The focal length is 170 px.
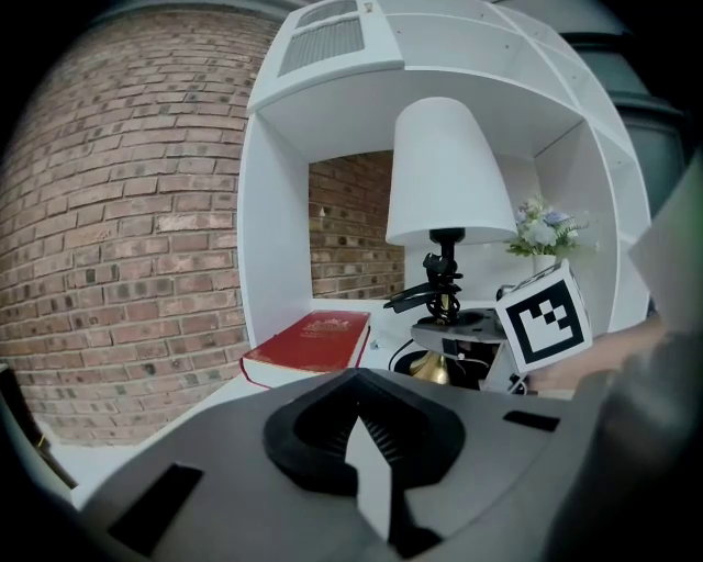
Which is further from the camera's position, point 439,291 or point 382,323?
point 382,323

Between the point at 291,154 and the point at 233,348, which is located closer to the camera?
the point at 291,154

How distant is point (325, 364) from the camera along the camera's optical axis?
206 mm

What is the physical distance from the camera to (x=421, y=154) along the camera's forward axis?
131mm

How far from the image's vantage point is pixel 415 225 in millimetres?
139

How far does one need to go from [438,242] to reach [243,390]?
0.348 metres

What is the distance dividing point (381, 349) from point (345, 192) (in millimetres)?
625

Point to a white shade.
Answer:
(445, 171)

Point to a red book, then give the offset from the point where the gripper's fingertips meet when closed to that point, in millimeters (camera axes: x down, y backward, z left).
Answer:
(312, 340), offset (49, -173, 84)

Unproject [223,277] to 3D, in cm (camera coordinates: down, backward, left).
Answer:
(-1.9, -41.1, 38.4)

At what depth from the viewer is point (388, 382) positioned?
84 millimetres

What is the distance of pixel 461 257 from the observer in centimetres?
68.6

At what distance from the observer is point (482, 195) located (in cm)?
11.4

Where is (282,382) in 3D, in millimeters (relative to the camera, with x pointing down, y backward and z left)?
(136, -198, 99)

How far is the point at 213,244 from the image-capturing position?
1.262 ft

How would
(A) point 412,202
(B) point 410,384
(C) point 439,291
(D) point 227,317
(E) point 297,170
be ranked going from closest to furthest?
(B) point 410,384, (A) point 412,202, (C) point 439,291, (E) point 297,170, (D) point 227,317

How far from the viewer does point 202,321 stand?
0.376 meters

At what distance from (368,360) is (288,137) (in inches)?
21.08

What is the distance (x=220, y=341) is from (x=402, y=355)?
51.6 cm
